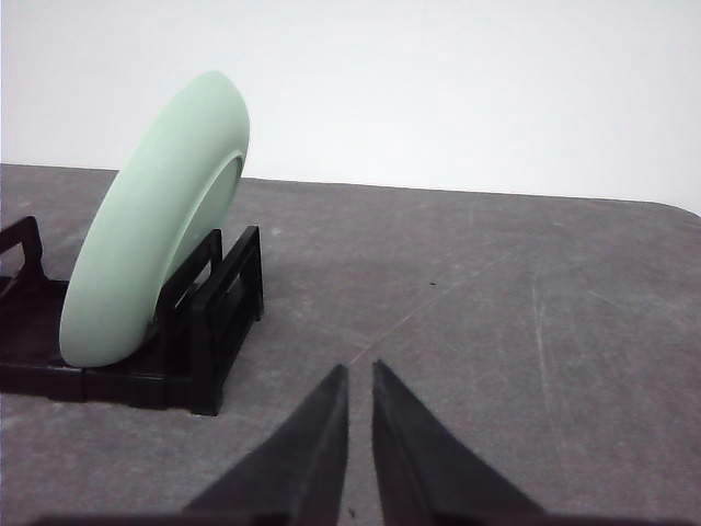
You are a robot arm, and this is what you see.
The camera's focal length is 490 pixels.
Q1. I want to know how far pixel (369,258) is from the green plate near (154,225).
A1. about 29.5 centimetres

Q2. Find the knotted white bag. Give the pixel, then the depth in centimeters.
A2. not visible

Q3. Quick one: depth of pixel (161,197)?
A3. about 23.5 centimetres

